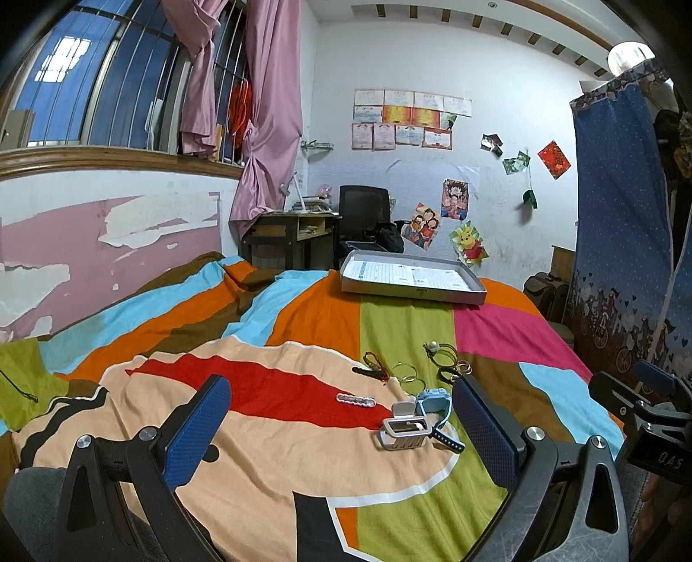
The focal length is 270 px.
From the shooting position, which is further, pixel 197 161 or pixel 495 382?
pixel 197 161

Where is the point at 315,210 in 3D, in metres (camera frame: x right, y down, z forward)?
(-0.207, -0.720, 2.020)

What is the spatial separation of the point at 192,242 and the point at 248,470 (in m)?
1.134

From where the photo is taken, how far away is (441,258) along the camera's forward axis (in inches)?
91.53

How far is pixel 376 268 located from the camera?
2.404 ft

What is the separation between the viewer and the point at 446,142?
1.991 m

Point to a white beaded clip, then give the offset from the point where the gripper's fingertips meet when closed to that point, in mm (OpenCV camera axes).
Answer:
[356,400], offset (20, 108, 233)

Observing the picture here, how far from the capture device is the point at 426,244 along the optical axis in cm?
232.6

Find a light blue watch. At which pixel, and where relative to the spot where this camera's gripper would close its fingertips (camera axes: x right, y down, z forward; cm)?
(433, 404), offset (13.2, 11.5, 21.8)

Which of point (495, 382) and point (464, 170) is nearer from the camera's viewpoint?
point (495, 382)

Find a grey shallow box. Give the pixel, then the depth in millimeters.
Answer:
[413, 295], 569 millimeters

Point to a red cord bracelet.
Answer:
(374, 362)

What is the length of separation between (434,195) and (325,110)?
4.452 ft

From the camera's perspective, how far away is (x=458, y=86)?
5.767 feet

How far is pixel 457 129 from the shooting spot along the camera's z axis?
1.919m

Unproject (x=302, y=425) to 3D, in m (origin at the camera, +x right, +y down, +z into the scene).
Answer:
(-0.050, 0.155, 0.305)

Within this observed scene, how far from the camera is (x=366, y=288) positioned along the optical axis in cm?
57.9

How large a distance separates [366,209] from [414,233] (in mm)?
514

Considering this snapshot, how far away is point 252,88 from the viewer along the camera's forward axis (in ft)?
3.932

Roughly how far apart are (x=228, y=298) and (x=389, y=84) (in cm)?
248.4

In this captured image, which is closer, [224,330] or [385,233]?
[224,330]

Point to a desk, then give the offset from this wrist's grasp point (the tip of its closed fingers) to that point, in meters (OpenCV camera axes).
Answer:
(283, 227), offset (-0.313, -0.432, 1.247)
